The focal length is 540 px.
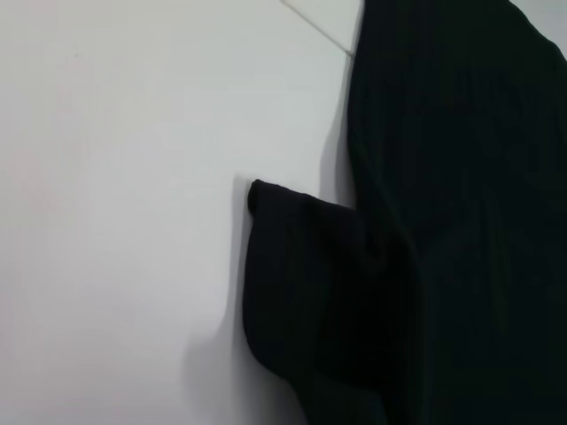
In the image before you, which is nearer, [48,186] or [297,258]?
[48,186]

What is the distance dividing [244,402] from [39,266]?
88 millimetres

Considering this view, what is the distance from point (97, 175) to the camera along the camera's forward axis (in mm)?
202

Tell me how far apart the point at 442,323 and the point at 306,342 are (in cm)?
9.9

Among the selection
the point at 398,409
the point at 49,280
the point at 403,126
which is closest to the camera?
the point at 49,280

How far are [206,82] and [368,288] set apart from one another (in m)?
0.124

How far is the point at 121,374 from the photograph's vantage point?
0.178 m

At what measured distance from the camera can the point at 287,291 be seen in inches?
9.17

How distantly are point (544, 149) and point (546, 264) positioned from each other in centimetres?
13.7

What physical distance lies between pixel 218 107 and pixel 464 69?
27.6 cm

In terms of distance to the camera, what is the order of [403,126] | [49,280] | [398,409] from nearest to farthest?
[49,280], [398,409], [403,126]

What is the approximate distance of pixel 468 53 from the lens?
1.541 ft

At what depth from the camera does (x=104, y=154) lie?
0.208 meters

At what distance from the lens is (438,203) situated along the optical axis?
340mm

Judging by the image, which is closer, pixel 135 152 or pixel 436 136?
pixel 135 152

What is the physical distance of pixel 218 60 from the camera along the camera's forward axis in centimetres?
27.1

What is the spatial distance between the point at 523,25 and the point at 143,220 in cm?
54.5

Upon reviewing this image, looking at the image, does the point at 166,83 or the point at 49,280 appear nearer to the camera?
the point at 49,280

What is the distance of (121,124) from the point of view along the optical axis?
0.219m

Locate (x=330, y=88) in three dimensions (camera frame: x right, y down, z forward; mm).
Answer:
(32, -77, 326)

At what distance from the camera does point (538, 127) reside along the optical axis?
50.0 cm

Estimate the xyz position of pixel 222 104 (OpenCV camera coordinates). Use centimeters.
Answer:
(-2.6, -5.3, 26.0)

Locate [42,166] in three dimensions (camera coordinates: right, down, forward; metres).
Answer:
(-0.082, -0.017, 0.190)
